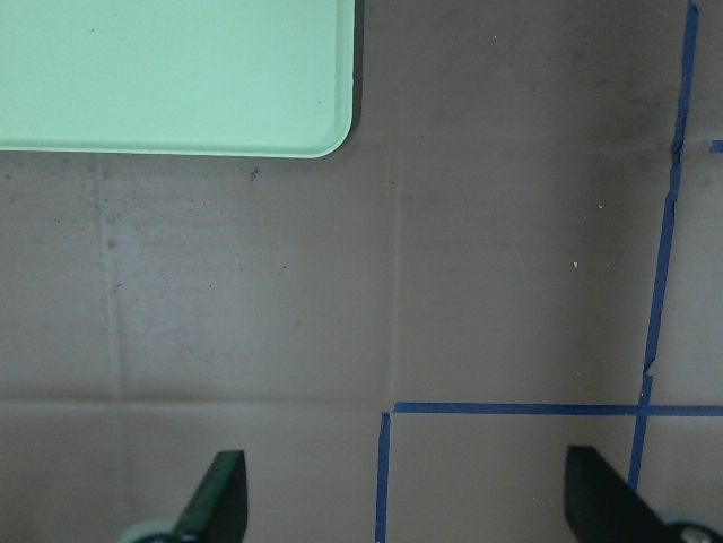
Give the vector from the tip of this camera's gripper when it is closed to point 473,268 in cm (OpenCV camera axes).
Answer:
(8.4, -6.0, 29.6)

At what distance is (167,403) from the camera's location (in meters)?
0.48

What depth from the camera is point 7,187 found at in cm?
44.3

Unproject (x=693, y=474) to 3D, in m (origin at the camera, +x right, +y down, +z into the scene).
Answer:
(0.312, 0.192, 0.495)

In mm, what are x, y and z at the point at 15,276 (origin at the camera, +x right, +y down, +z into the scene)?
(-305, 4, 458)

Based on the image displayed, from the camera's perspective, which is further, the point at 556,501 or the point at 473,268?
the point at 556,501

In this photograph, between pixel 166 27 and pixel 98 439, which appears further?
pixel 98 439

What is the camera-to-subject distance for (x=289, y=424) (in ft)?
1.59

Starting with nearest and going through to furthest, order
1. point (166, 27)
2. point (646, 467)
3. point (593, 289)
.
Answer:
point (166, 27)
point (593, 289)
point (646, 467)

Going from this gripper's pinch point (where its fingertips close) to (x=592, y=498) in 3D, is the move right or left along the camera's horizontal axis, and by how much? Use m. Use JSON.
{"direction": "right", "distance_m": 0.044}

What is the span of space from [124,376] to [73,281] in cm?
9.5

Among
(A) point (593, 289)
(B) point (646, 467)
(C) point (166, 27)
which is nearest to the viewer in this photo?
(C) point (166, 27)

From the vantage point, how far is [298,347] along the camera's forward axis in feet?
1.54

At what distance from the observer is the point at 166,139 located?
1.419ft

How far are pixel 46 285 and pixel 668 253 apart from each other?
21.33 inches

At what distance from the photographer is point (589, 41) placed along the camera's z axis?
16.53 inches

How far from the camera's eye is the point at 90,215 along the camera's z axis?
44.7cm

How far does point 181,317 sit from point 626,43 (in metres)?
0.44

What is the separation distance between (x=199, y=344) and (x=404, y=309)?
0.19 metres

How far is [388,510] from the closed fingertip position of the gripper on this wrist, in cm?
38.2

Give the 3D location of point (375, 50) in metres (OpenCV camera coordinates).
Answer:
(0.009, -0.177, 0.421)

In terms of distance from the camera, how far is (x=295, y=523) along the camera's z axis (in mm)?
504

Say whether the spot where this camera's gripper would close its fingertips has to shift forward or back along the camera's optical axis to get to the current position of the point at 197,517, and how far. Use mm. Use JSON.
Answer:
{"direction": "back", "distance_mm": 48}

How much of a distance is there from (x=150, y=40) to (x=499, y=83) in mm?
282

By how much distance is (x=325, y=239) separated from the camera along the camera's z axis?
1.480 ft

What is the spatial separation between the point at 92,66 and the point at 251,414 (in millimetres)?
324

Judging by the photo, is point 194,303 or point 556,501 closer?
point 194,303
